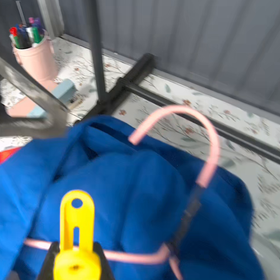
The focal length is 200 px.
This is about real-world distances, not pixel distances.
- How far do you reckon point <37, 22> is from point <159, 210>?
- 50.8 cm.
- Could you estimate how far point <159, 210> is from the camera?
- 16.8 cm.
- Is point <85, 176> farther from the camera than point <118, 94>? (yes/no)
- No.
- Looking at this photo, what's the depth of point <39, 42>?
- 45.0 cm.
- Tell me if point <170, 7> is nearer to the camera than 30 cm. (yes/no)
- No.
- In terms of depth, which comes first from the camera: point <78, 171> or point <37, 22>?
- Point <78, 171>.
